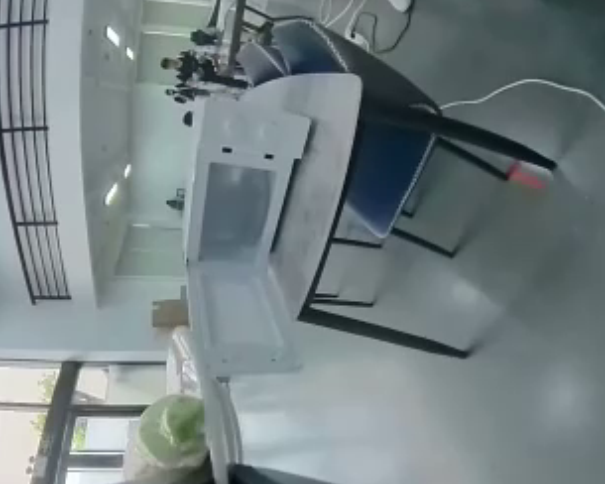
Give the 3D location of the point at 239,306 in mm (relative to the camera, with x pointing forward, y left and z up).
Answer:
(715, 153, -155)

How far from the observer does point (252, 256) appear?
0.889 m

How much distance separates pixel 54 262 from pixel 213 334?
5186mm

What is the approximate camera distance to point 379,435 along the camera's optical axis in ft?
4.143

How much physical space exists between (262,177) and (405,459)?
1259mm

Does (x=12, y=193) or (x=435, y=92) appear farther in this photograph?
(x=12, y=193)

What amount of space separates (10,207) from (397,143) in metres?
5.271

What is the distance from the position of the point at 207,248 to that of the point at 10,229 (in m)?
5.048

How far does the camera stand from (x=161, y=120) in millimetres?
5738

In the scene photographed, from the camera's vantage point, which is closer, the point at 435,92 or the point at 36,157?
the point at 435,92

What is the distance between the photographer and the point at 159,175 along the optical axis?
618.9 centimetres

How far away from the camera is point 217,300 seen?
705 mm

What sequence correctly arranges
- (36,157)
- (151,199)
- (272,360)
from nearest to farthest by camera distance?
(272,360)
(36,157)
(151,199)

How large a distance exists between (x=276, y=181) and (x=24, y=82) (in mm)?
4559

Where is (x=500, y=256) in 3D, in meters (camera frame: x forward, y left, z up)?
(1.019, -0.696, -0.020)

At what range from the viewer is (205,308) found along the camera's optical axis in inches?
26.18

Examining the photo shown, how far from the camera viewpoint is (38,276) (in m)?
3.975

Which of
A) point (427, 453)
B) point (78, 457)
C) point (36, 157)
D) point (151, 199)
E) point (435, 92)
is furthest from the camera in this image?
point (151, 199)

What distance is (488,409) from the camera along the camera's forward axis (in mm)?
885

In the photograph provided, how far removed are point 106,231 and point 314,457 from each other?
17.274ft

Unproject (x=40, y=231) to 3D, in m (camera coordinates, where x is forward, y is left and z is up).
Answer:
(3.746, 4.051, 0.427)

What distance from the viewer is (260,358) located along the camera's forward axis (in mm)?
590

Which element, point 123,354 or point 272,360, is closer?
point 272,360
